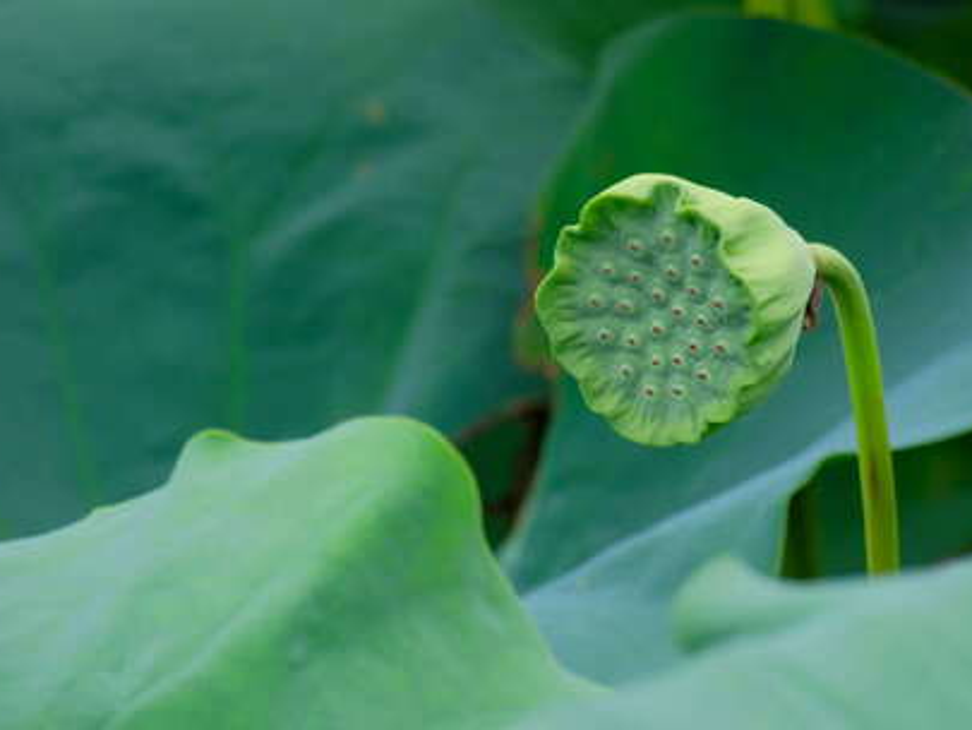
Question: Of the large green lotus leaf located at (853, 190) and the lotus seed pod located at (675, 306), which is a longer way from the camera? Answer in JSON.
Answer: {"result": "large green lotus leaf"}

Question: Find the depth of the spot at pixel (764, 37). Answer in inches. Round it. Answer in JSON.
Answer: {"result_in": 50}

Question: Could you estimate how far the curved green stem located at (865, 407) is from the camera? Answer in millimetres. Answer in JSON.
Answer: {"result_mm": 847}

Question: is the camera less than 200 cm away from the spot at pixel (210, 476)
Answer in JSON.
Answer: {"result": true}

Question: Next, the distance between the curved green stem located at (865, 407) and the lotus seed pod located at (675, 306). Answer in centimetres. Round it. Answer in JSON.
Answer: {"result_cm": 8}

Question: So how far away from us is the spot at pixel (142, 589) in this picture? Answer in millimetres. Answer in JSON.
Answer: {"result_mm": 867}

